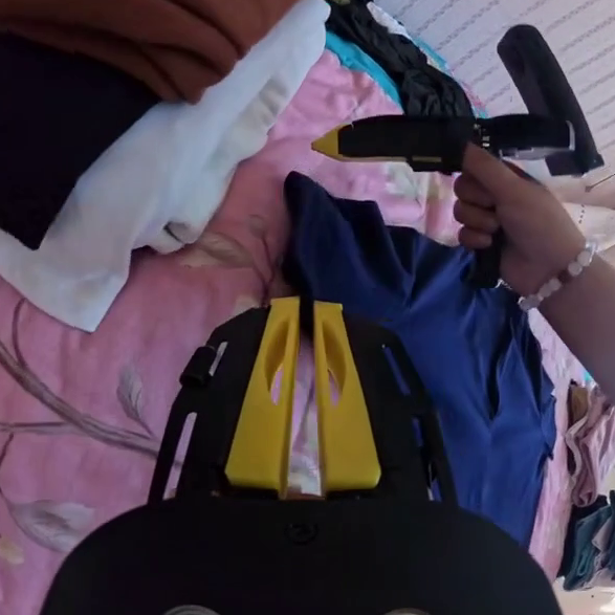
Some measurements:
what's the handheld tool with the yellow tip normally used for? It looks like a handheld gripper, used for grasping and picking things up.
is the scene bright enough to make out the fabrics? Yes, it's lit well enough to tell the fabrics apart, though the darkest ones show little detail.
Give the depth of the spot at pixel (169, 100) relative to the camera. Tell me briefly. Depth: 10.0 cm.
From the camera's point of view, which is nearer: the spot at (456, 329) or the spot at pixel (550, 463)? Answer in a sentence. It looks like the spot at (456, 329) is nearer.
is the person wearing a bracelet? Yes, there's a beaded bracelet on the wrist.
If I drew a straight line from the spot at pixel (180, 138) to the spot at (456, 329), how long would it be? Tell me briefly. Best guess: 34.7 cm.
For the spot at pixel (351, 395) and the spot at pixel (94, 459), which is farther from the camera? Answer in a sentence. The spot at pixel (94, 459) is deeper.
